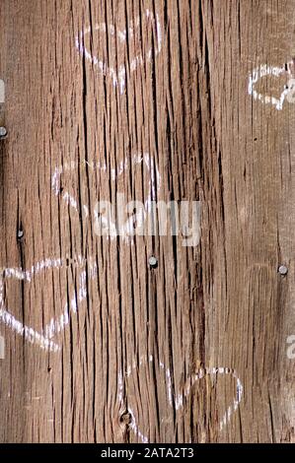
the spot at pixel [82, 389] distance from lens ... 0.831m
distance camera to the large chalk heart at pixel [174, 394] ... 0.829m
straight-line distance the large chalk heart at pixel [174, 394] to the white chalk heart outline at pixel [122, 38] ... 0.335m
